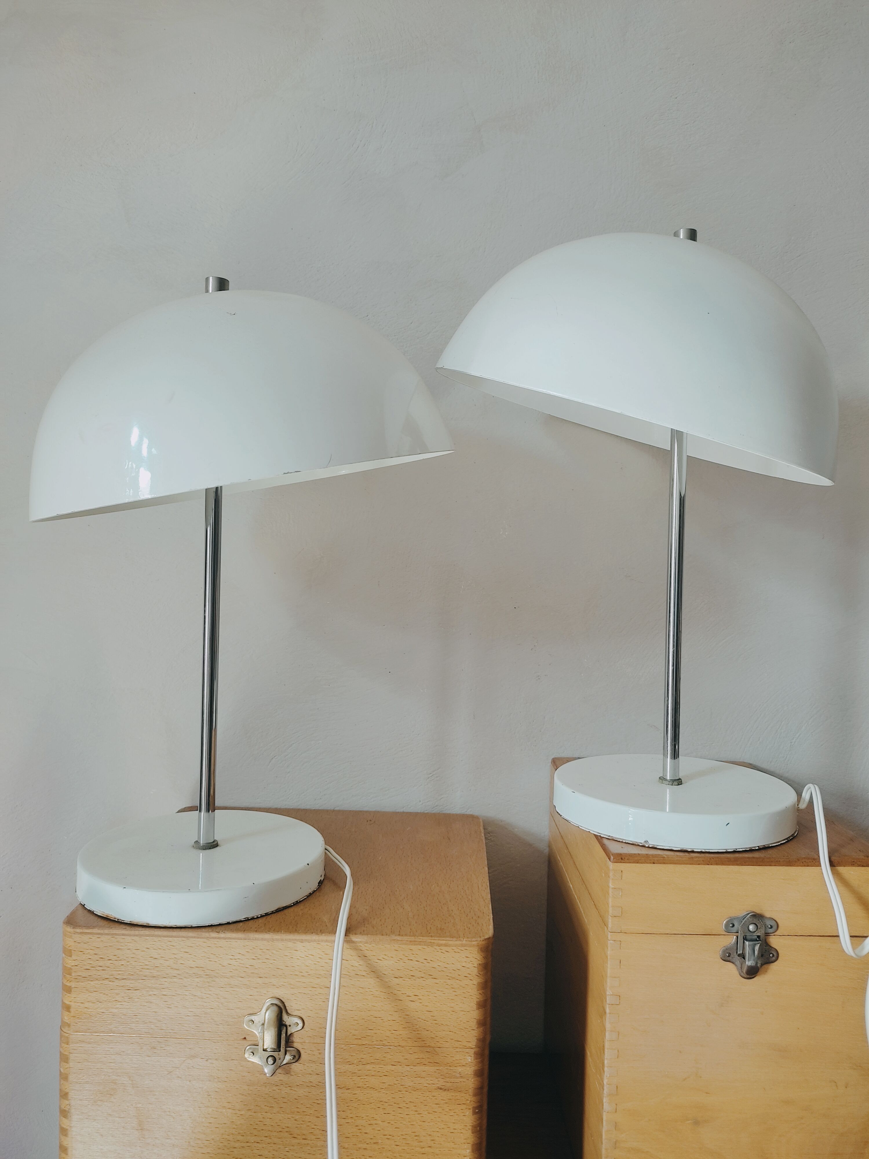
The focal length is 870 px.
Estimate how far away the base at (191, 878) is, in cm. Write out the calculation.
Edge pixels: (77, 867), (324, 867)
Actual size ≈ 18.8 cm
Size in pixels = 324 − 77 = 247 px
Depth = focal length × actual size / size in pixels = 870 × 18.8 / 247 = 66.2 cm
